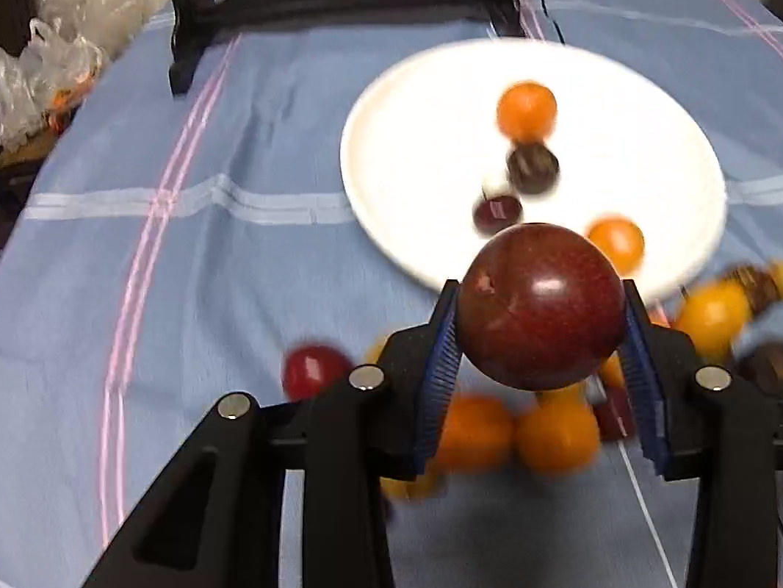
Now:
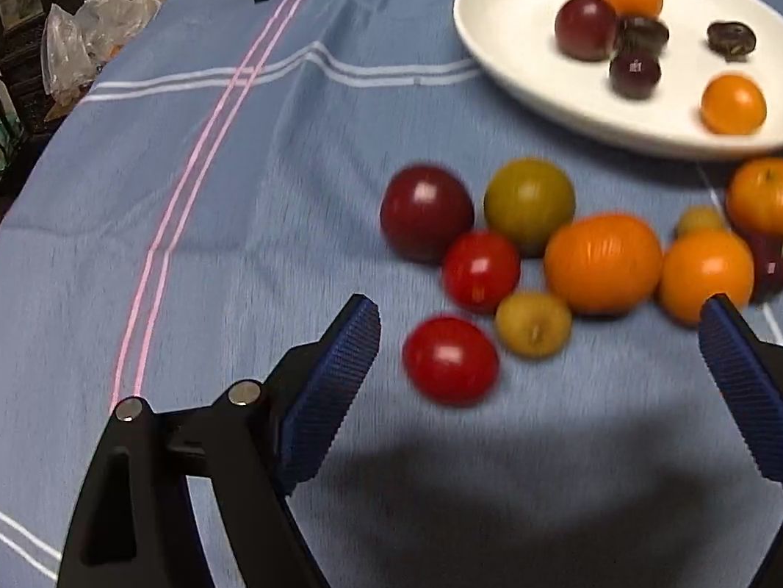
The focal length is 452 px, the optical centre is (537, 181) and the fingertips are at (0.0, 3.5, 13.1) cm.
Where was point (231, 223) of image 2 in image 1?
[166, 370]
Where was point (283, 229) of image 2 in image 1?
[208, 384]
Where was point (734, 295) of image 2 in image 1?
[584, 461]
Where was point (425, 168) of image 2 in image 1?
[310, 350]
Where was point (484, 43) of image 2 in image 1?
[363, 194]
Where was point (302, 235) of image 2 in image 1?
[224, 390]
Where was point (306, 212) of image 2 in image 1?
[224, 366]
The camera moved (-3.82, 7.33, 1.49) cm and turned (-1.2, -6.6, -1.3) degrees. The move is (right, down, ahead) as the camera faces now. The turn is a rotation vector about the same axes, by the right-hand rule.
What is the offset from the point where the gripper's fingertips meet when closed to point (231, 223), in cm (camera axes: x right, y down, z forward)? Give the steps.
Same point in image 1: (166, 370)
Lens distortion: too large to triangulate
Depth by eye ≈ 17.5 cm
Right of the camera ≈ -14.3 cm
Down from the camera ≈ 2.0 cm
From the fingertips = (right, down, depth) - fingertips = (-14.3, 2.0, 17.5) - (0.0, 3.5, 13.1) = (-14.3, -1.5, 4.4) cm
Between the fingers? no
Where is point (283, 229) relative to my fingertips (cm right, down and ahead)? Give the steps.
Same point in image 1: (208, 384)
Lens distortion: too large to triangulate
Depth by eye ≈ 16.7 cm
Right of the camera ≈ -10.6 cm
Down from the camera ≈ 2.0 cm
From the fingertips = (right, down, depth) - fingertips = (-10.6, 2.0, 16.7) - (0.0, 3.5, 13.1) = (-10.6, -1.5, 3.6) cm
Between the fingers? no
